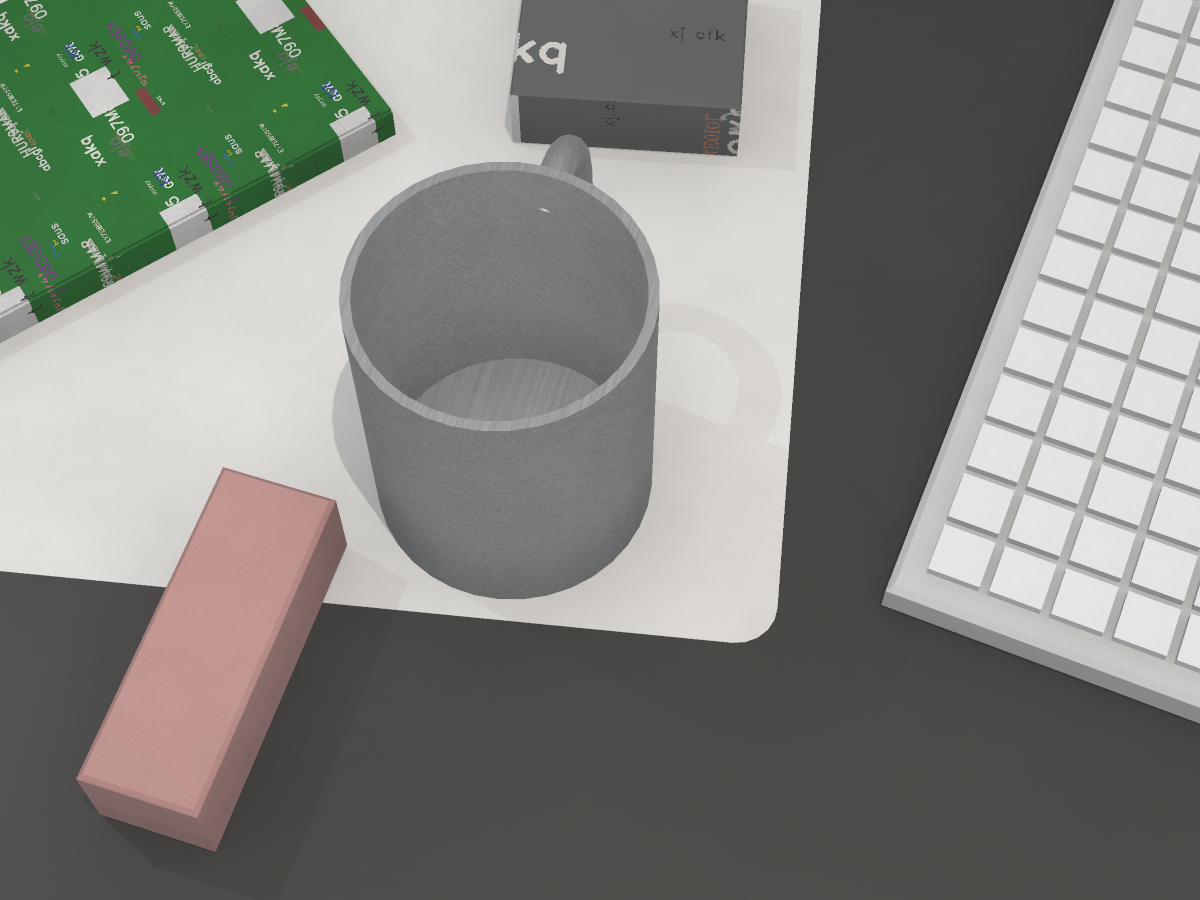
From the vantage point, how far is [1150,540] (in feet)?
2.01

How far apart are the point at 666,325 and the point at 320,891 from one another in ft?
0.70

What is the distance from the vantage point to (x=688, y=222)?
27.09 inches

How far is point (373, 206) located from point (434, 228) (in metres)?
0.11

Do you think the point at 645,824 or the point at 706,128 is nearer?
the point at 645,824

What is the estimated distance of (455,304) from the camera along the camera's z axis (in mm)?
623

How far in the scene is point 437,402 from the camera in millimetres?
650

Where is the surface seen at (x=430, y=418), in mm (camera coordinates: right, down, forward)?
(-44, -8, 531)

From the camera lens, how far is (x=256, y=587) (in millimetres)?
587

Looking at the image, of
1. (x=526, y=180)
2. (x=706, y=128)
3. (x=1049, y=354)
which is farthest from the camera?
(x=706, y=128)

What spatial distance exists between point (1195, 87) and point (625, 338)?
23.3 centimetres

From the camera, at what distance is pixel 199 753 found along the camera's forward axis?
1.847ft

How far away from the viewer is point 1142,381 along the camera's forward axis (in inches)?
25.13

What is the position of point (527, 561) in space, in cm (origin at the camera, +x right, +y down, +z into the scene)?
(-2.1, 3.3, 59.9)

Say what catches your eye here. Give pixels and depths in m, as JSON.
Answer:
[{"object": "block", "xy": [215, 660], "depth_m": 0.576}]

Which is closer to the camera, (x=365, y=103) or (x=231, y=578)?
(x=231, y=578)

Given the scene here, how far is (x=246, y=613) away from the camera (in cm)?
58.3

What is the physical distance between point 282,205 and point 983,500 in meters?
0.26
